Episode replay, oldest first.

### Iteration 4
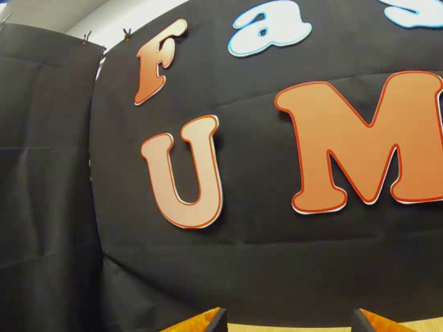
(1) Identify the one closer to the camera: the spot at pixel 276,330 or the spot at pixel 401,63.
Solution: the spot at pixel 401,63

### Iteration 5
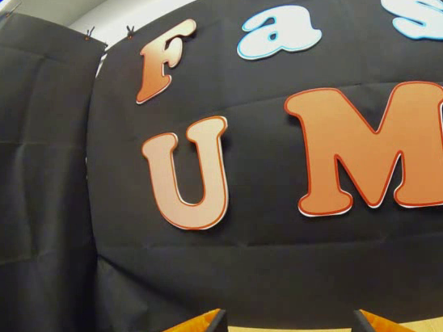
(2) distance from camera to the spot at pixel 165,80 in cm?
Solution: 90.6 cm
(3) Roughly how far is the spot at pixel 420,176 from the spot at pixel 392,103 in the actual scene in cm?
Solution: 20.9 cm
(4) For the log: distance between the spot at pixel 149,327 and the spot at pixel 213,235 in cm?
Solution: 60.6 cm
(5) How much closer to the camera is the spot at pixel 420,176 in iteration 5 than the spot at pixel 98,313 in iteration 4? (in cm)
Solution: 39.1 cm
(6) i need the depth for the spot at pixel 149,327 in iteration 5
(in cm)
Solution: 85.8 cm

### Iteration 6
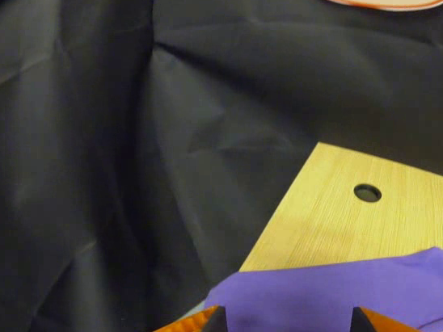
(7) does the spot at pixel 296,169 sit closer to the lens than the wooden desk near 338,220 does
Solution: no

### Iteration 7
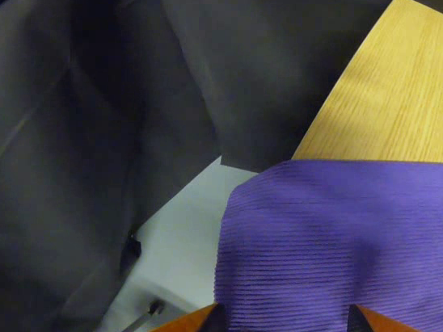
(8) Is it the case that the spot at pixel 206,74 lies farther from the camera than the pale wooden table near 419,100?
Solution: yes
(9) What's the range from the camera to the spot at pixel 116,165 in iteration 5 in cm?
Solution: 96.3 cm
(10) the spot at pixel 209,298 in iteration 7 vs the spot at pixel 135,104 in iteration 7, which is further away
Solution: the spot at pixel 209,298 in iteration 7
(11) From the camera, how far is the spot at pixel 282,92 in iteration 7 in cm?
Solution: 65.2 cm
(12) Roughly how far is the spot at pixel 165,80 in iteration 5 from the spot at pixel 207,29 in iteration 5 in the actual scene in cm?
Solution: 25.8 cm
